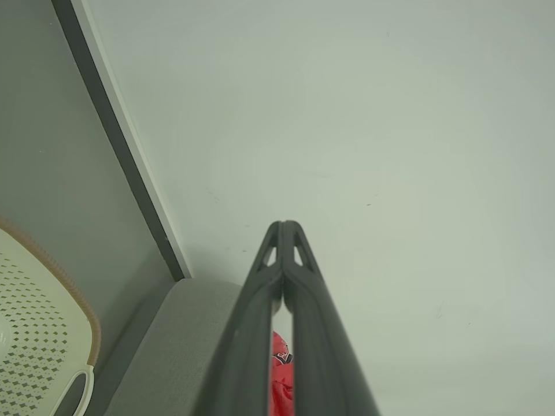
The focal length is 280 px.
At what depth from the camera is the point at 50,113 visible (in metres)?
0.522

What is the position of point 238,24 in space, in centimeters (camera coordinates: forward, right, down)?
(50.1, -6.8, -32.7)

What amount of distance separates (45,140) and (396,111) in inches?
25.13

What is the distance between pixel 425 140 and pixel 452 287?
38.7 cm

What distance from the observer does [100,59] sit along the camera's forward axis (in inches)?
21.30

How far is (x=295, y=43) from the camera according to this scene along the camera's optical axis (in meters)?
0.506

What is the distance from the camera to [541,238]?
0.551 metres

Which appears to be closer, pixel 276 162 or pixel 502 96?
pixel 502 96

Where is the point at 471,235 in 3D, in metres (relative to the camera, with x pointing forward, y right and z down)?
(0.572, 0.412, 0.058)

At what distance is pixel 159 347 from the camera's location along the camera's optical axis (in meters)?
0.590

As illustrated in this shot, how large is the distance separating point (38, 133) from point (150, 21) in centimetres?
28.6

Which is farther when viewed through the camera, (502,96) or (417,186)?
(417,186)

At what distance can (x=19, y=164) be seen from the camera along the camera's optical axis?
46.3 centimetres

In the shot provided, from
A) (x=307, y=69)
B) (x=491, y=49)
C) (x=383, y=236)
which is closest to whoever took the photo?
(x=491, y=49)

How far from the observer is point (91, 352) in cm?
41.4

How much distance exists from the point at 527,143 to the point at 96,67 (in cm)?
80.7

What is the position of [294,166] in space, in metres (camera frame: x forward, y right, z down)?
(0.601, 0.039, -0.089)

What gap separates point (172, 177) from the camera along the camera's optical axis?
66.4cm

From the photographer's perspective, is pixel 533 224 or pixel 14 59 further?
pixel 533 224

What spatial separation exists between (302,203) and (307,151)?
11.7 centimetres

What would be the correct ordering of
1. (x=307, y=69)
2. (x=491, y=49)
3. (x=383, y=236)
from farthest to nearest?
(x=383, y=236), (x=307, y=69), (x=491, y=49)

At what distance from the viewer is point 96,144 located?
2.049 ft

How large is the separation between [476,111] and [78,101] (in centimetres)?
76.2
